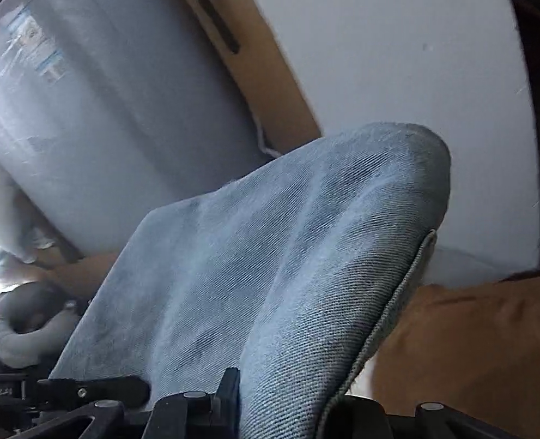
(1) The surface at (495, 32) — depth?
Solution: around 33.6 cm
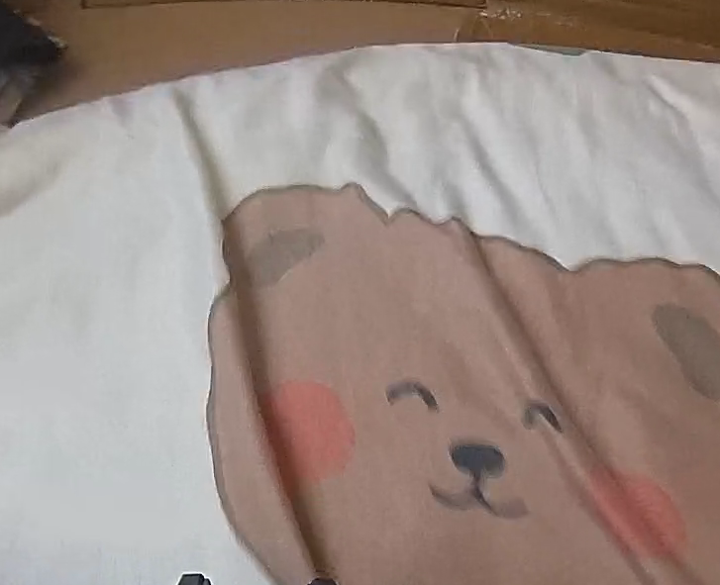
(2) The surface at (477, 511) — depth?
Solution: around 18.8 cm
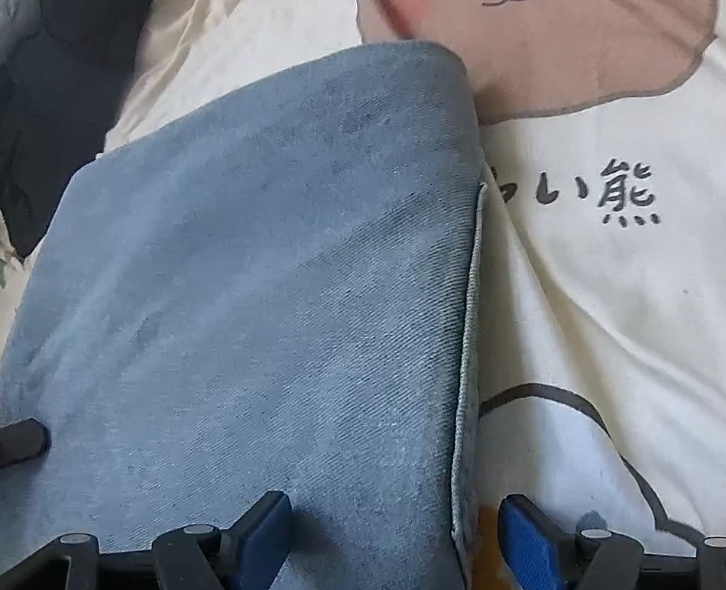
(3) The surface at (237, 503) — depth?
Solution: around 16.4 cm
